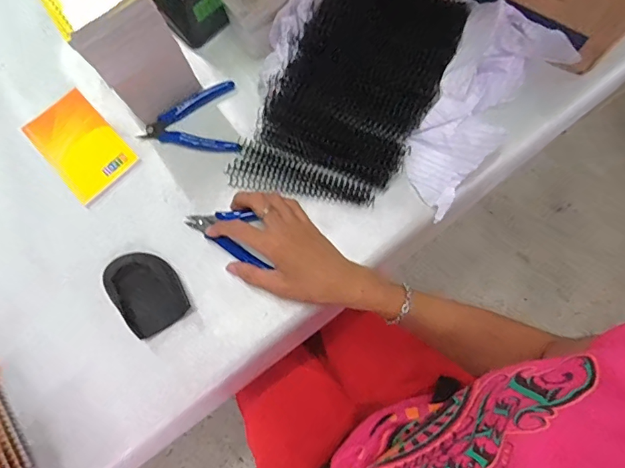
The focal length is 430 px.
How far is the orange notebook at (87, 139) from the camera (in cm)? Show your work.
Edge pixels: (48, 107), (112, 184)
Actual span parallel to the image plane ≈ 12.0 cm
Span in pixels = √((112 − 48)² + (184 − 107)²) = 100 px
Depth = focal length × actual span / span in pixels = 430 × 12.0 / 100 = 51.6 cm
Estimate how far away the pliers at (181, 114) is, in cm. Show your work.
Edge pixels: (137, 137), (234, 83)
Actual span parallel to the image plane ≈ 13.2 cm
Span in pixels = √((234 − 137)² + (137 − 83)²) = 111 px
Depth = focal length × actual span / span in pixels = 430 × 13.2 / 111 = 51.1 cm
